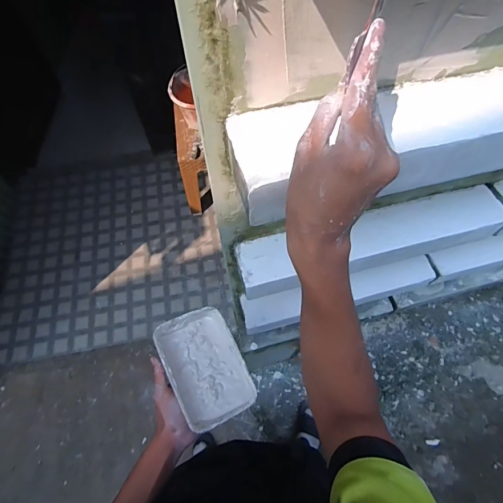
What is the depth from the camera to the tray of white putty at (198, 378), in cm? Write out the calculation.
Edge pixels: (181, 315), (227, 420)
True size across the line of sight ≈ 18.2 cm
Apparent size = √((227 - 181)² + (420 - 315)²) = 115 px
Focal length ≈ 320 px
Distance from the camera = focal length × true size / apparent size = 320 × 18.2 / 115 = 50.6 cm
